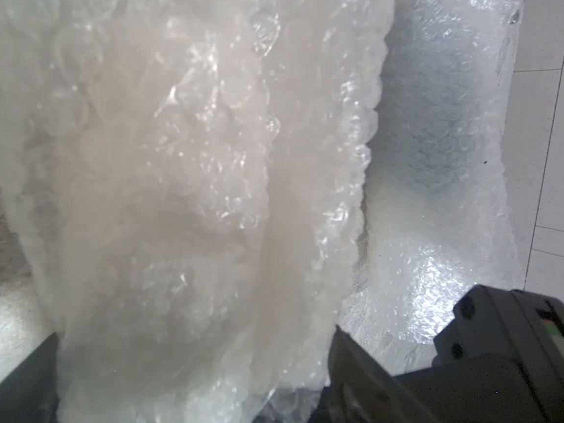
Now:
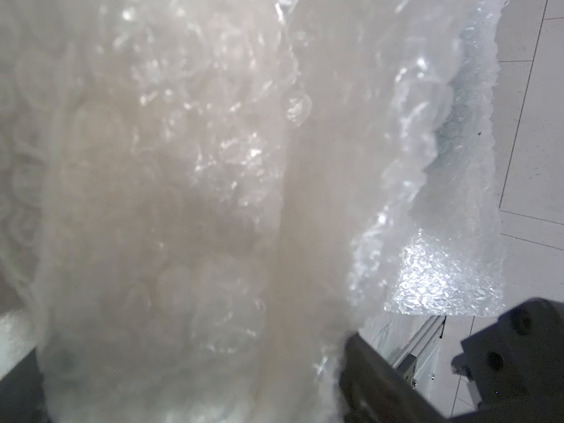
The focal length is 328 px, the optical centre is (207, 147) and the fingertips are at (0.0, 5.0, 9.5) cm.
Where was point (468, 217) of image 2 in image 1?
[480, 245]
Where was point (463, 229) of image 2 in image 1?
[476, 258]
